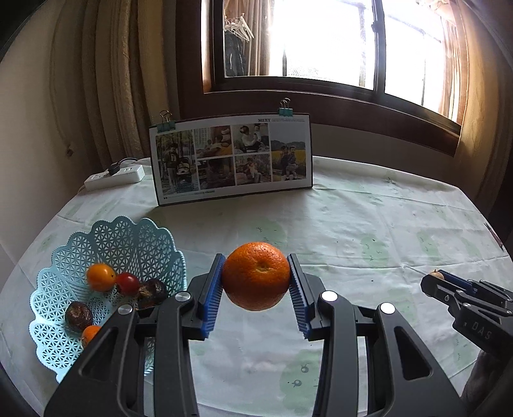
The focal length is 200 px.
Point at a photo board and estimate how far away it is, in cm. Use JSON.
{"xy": [232, 157], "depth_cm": 33.1}
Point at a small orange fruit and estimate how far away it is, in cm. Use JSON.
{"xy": [101, 277], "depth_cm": 16.8}
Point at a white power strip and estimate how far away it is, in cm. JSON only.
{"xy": [114, 176], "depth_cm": 39.4}
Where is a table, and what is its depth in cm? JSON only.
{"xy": [352, 224], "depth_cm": 28.5}
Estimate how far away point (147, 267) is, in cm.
20.7
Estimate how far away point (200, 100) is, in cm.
66.9
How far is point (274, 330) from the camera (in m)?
0.163
